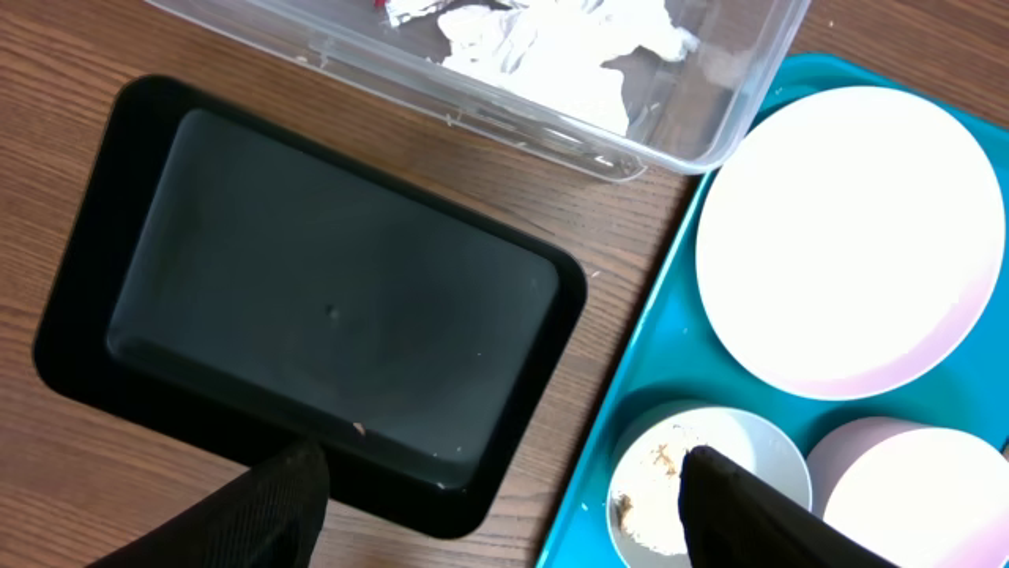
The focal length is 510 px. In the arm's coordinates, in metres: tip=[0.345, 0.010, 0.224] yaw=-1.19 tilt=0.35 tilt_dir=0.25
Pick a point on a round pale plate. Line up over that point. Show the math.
Round pale plate: pixel (853, 227)
Going straight down, the gripper lands at: (487, 297)
Offset right in the image ≈ 0.230 m
Offset up in the image ≈ 0.046 m
Image right, in the arm's axes = (cos(yaw), sin(yaw)) = (cos(-1.19), sin(-1.19)) = (0.372, -0.928)
Image up, in the arm's axes = (-sin(yaw), cos(yaw)) = (0.928, 0.372)
Move = offset right · image right + offset up · image up = 0.230 · (0.372, -0.928) + 0.046 · (0.928, 0.372) = (0.128, -0.196) m
New position = tip + move = (0.345, 0.010) + (0.128, -0.196) = (0.473, -0.186) m
Distance to move = √(0.128² + (-0.196)²) = 0.234 m
Already lined up (within 0.02 m)? 0.234 ≥ 0.02, so no
